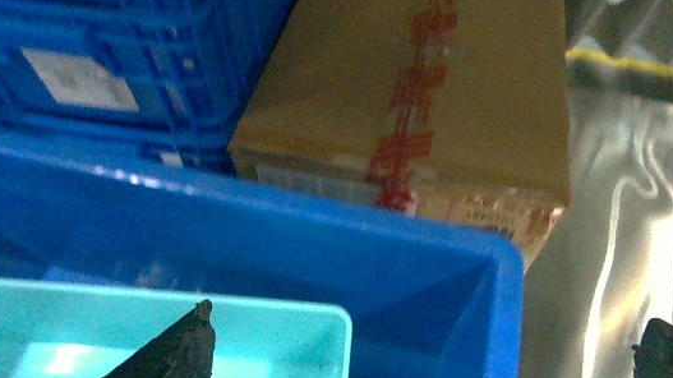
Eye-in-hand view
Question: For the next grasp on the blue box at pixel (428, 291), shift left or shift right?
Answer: My answer: right.

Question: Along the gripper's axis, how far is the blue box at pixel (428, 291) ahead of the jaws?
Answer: 196 mm in the pointing direction.

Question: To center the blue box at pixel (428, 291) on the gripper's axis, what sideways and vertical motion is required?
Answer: It's 21 mm right and 151 mm down in the gripper's frame.

